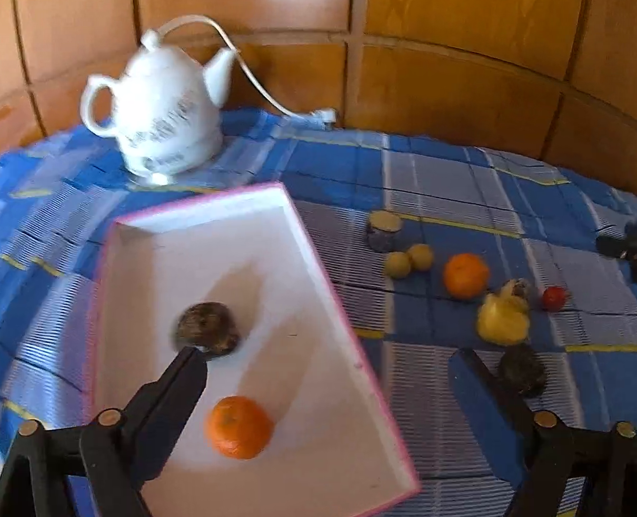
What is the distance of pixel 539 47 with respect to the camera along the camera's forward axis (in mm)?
349

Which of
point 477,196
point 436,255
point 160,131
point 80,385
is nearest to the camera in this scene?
point 80,385

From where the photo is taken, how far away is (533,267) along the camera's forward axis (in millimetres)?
301

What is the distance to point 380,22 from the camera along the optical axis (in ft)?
1.262

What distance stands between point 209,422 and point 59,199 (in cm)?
40.4

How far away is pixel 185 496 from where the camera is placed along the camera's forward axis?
14.9 centimetres

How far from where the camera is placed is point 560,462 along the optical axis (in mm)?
46

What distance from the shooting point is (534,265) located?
0.304 metres

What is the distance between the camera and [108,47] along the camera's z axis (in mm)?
420

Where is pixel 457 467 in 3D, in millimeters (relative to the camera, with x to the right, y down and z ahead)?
(90, 138, 166)

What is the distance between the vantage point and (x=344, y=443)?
0.181 m

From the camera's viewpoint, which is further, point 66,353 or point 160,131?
point 160,131

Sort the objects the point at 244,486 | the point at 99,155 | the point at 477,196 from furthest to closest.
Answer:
the point at 99,155 > the point at 477,196 > the point at 244,486

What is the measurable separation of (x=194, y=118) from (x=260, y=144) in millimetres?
121

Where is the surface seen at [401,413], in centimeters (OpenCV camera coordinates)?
(5.6, 10.6, 19.8)

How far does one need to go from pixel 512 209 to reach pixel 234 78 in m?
0.480

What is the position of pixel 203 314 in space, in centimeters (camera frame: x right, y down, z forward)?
(-8.1, 3.9, 21.7)

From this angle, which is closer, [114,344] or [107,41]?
[114,344]

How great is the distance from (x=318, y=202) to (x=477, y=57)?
1.191ft

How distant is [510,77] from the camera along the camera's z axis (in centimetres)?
40.3

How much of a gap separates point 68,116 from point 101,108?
0.380 ft

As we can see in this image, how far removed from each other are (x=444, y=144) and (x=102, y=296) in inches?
19.81

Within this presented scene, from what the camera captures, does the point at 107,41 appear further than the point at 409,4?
Yes
